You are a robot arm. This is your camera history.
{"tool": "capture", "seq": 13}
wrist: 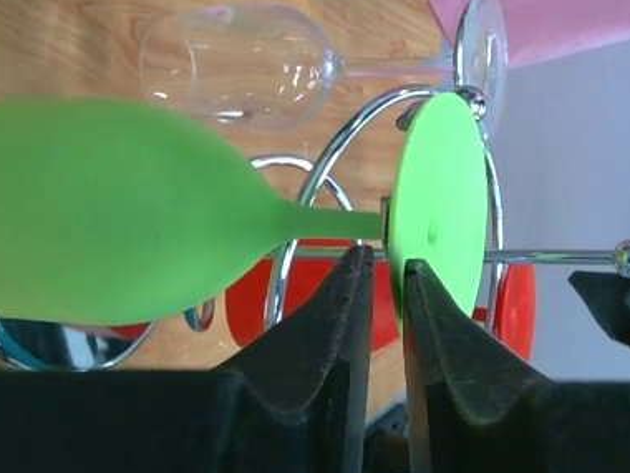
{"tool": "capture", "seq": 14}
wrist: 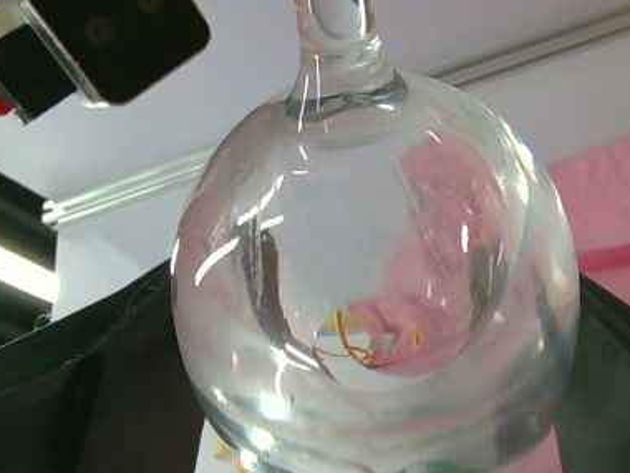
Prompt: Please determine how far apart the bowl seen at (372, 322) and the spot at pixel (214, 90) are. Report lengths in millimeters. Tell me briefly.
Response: 743 mm

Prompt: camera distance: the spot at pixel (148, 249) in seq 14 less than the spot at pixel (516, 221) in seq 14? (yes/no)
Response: no

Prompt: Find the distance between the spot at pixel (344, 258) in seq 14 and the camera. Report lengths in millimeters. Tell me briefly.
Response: About 87 mm from the camera.

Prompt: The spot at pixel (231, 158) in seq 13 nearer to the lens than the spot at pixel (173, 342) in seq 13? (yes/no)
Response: yes

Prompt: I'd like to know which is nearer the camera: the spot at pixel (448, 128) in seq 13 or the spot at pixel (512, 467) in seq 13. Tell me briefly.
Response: Going with the spot at pixel (512, 467) in seq 13.

